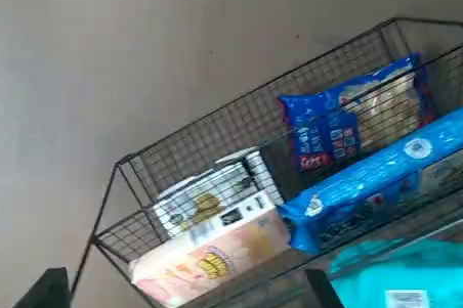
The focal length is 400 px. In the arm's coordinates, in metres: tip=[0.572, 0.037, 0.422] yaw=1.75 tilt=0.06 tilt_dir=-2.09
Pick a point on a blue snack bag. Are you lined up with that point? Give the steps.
Blue snack bag: pixel (347, 117)
Going straight down, the gripper lands at: (218, 148)
Error right in the picture ≈ 0.163 m
Error up in the picture ≈ 0.046 m
Picture right, in the arm's axes = (cos(yaw), sin(yaw)) = (cos(1.75), sin(1.75)) = (-0.178, 0.984)
Picture up, in the arm's axes = (-sin(yaw), cos(yaw)) = (-0.984, -0.178)
Move = error right * picture right + error up * picture up = 0.163 * (-0.178, 0.984) + 0.046 * (-0.984, -0.178) = (-0.074, 0.152) m
Target = tip + move = (0.572, 0.037) + (-0.074, 0.152) = (0.498, 0.189) m
Length of the move = sqrt((-0.074)^2 + 0.152^2) = 0.169 m
Lined up (within 0.02 m)? 0.169 >= 0.02, so no
